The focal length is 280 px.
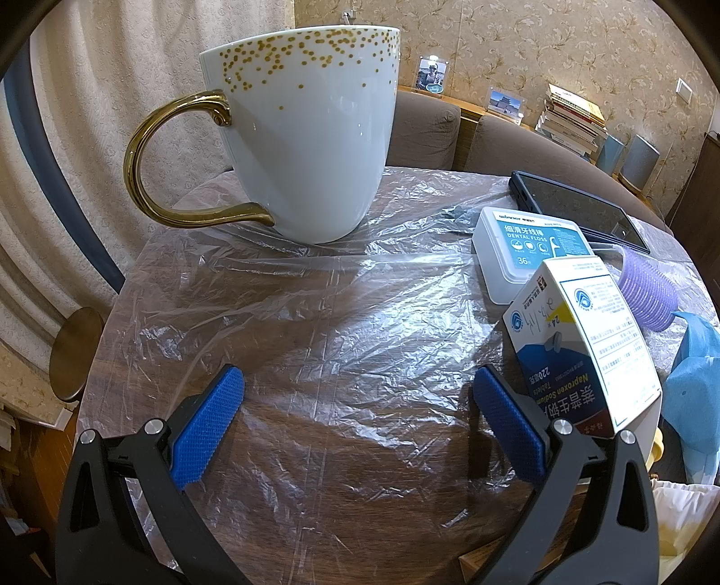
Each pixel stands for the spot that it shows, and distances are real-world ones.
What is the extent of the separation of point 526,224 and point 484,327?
65 mm

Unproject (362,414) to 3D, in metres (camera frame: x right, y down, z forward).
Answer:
(0.002, 0.047, 0.102)

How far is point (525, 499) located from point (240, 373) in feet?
0.436

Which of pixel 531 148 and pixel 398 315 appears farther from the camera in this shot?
pixel 531 148

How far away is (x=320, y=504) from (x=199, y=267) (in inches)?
5.48

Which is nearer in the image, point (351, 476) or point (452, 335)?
point (351, 476)

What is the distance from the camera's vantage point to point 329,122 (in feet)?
0.281

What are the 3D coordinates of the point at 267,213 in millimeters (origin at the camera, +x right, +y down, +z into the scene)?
(-45, -41, 131)

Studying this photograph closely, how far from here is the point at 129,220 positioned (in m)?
0.771

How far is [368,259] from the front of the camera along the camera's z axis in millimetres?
147

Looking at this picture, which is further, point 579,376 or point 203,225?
point 203,225

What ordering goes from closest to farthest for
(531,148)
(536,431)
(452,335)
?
(536,431)
(452,335)
(531,148)

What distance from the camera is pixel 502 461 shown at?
0.088 metres

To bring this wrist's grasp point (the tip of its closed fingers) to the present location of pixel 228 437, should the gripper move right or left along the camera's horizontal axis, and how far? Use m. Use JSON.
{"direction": "left", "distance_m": 0.053}

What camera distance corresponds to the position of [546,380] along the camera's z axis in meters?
0.090

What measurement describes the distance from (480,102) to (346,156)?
3.873 feet

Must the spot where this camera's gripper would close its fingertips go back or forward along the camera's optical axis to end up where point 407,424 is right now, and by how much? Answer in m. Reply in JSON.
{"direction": "back", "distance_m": 0.031}

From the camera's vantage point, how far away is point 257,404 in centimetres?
10.3

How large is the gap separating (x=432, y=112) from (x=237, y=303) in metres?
0.998

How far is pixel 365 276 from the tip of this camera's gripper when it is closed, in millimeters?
45

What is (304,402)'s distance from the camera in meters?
0.105

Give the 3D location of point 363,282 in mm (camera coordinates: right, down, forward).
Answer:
(3, -6, 139)

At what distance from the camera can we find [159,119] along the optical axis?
6.2cm

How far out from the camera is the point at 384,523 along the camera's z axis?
76 mm

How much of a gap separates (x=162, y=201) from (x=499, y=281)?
1.230m

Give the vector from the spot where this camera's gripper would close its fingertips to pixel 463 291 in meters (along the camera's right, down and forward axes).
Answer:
(0.055, -0.037, 0.006)

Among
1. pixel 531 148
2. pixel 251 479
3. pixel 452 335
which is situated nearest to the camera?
pixel 251 479
